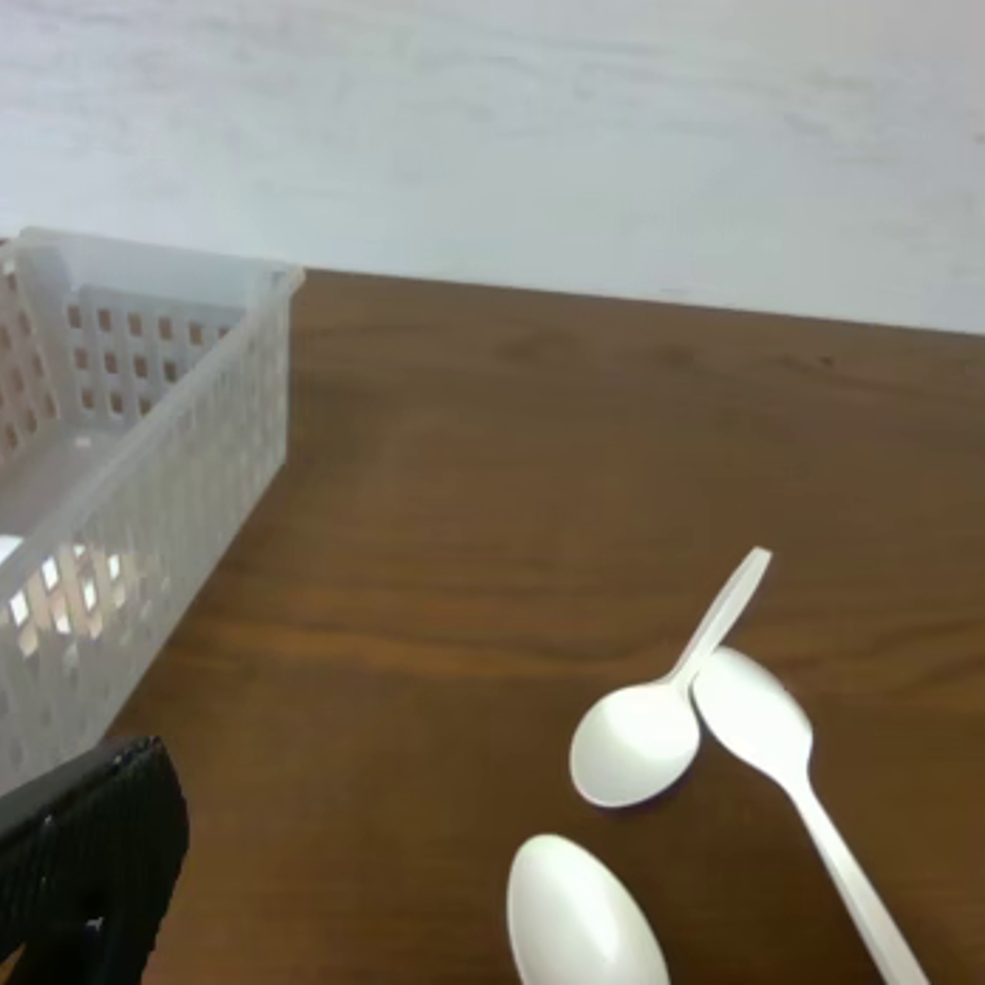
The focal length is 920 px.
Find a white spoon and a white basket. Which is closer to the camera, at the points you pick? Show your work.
White spoon: pixel (581, 938), depth: about 24.4 cm
White basket: pixel (46, 406), depth: about 40.6 cm
Depths: 24.4 < 40.6
Closer to the camera: white spoon
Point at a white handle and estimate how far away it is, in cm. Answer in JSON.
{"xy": [890, 938], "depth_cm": 26.1}
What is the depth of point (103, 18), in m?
0.520
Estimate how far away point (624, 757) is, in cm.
30.3
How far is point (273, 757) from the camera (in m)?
0.289
